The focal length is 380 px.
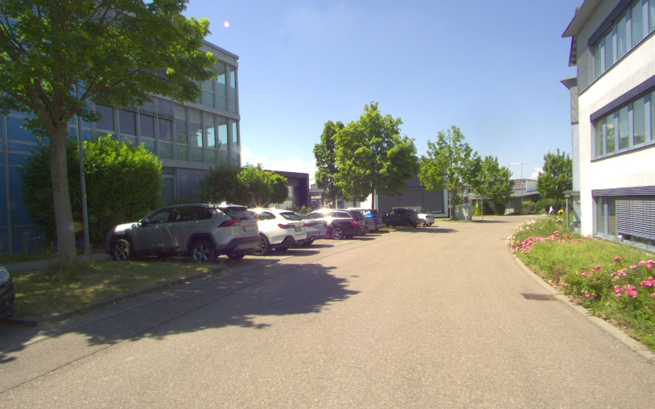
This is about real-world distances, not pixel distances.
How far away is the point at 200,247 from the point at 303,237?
153 inches

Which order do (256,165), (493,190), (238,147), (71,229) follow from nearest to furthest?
(71,229) < (256,165) < (238,147) < (493,190)

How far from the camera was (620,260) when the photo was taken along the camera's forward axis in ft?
19.9

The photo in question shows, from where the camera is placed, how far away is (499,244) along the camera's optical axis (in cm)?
1699

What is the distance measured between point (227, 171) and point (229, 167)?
0.81 ft

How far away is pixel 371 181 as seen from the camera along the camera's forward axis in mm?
25803

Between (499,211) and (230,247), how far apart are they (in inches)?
2316

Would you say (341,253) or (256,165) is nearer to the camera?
(341,253)

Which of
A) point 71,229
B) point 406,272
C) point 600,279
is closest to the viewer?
point 600,279

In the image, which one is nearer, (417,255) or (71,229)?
(71,229)

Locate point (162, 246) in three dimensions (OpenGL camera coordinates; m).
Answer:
(-4.50, -1.11, -10.21)

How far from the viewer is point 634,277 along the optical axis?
552cm

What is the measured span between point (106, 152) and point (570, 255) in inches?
580

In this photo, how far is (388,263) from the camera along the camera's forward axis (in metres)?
10.8

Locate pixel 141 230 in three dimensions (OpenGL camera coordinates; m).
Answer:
(-5.20, -0.71, -10.43)

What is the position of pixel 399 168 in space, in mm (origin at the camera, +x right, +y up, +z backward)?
(4856, 2339, -25506)

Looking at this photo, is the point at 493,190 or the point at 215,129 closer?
the point at 215,129

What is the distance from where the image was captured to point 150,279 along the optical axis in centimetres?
725

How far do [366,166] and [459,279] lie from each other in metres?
17.9

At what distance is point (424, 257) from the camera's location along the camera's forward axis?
12.3 m

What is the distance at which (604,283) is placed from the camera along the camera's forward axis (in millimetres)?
5973

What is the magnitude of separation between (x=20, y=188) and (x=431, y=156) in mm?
36820

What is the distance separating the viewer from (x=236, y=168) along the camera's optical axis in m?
22.4
